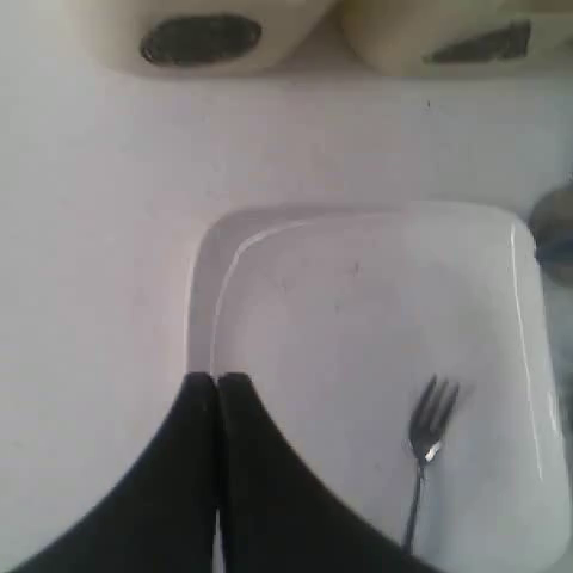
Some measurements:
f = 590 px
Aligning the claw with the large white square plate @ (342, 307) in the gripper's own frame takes 8.1 cm to the right and 8.4 cm down.
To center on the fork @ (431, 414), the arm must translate right.
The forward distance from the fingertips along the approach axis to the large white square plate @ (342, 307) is 23.0 cm.
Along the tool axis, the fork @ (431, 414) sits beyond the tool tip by 20.4 cm.
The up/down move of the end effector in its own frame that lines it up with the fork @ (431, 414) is 14.3 cm down.
